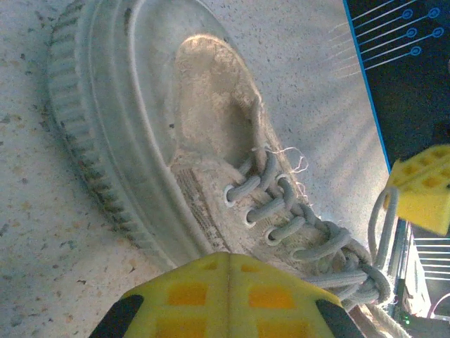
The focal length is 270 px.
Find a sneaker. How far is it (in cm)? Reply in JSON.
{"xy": [162, 116], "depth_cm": 8.9}
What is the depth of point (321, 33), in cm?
39.2
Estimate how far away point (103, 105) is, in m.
0.085
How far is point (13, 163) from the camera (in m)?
0.096
